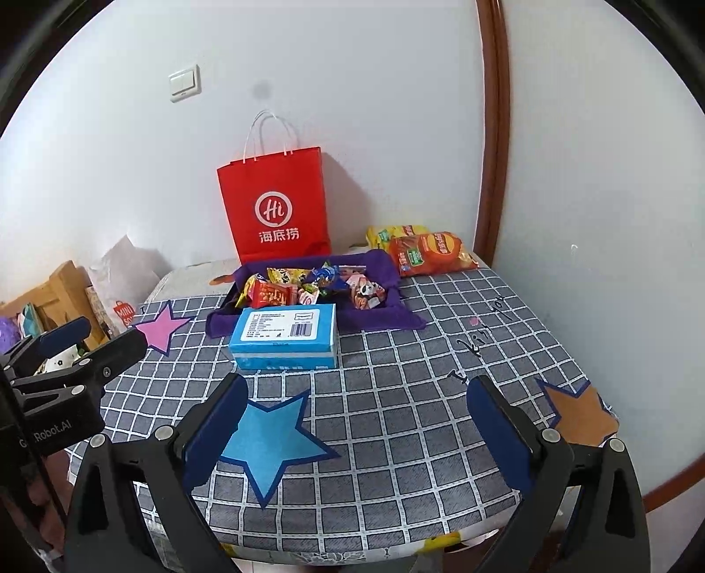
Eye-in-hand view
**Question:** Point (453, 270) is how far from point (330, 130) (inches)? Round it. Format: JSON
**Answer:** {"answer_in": 18}

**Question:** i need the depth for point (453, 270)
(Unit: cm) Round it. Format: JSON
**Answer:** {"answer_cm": 59}

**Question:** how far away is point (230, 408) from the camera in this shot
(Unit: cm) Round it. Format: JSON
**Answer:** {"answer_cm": 9}

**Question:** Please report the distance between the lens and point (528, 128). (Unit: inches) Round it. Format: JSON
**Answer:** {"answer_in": 19}

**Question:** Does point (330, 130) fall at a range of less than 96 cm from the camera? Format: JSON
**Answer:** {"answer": true}

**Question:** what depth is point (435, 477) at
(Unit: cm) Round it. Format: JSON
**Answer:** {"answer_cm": 25}

